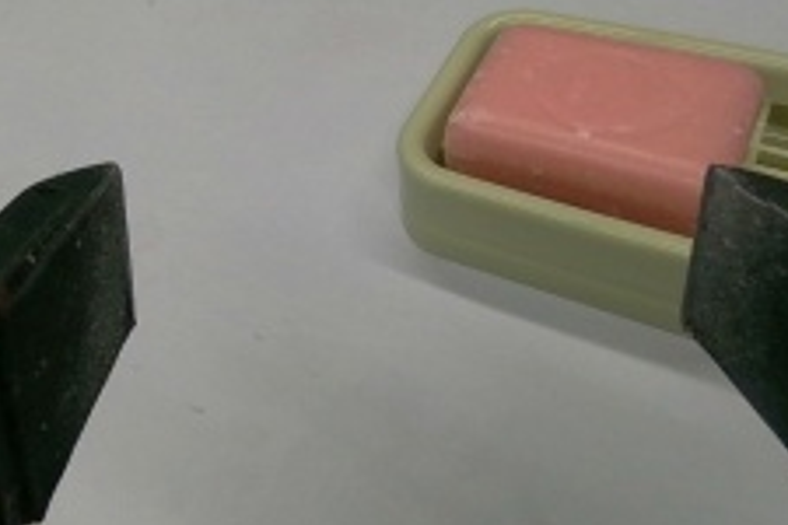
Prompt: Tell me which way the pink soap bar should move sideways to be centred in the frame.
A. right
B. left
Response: B

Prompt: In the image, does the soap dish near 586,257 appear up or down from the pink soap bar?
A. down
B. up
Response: A

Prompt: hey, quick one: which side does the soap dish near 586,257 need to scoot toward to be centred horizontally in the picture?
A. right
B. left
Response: B

